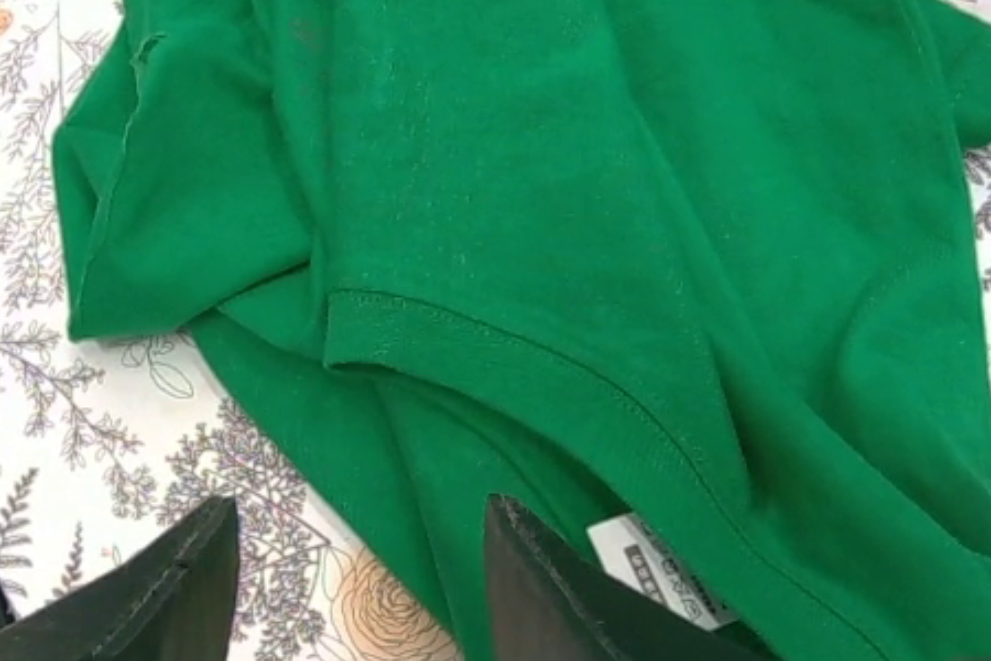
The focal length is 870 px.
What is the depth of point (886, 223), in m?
0.23
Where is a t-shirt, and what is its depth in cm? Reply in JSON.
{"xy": [540, 186], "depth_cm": 22.2}
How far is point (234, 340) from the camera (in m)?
0.27
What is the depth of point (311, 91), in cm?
25.1
